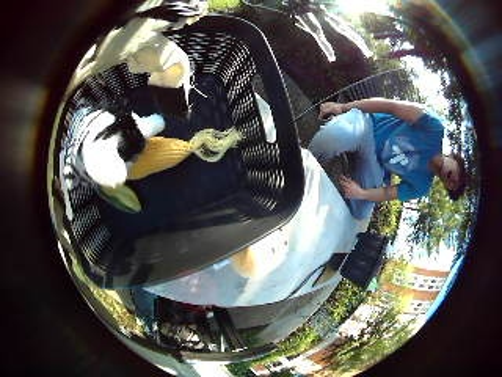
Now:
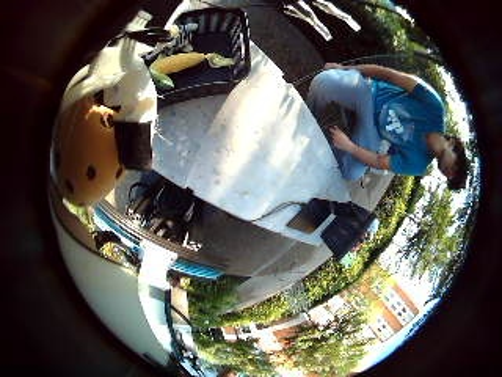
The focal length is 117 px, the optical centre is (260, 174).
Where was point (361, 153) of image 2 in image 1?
[371, 195]
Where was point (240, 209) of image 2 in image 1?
[269, 299]
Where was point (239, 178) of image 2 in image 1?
[267, 279]
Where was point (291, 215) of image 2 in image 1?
[316, 277]
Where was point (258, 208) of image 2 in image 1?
[286, 290]
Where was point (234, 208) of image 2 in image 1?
[263, 301]
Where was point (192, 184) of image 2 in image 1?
[216, 302]
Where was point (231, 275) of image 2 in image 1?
[251, 326]
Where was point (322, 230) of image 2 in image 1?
[340, 268]
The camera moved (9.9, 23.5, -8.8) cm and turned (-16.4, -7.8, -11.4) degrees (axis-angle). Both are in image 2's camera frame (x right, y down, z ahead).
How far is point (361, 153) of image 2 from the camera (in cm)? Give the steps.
In image 1: (371, 195)
Lens distortion: too large to triangulate
Estimated depth ~ 53.0 cm
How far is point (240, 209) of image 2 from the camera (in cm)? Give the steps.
In image 1: (269, 299)
Lens distortion: too large to triangulate
Estimated depth ~ 55.6 cm
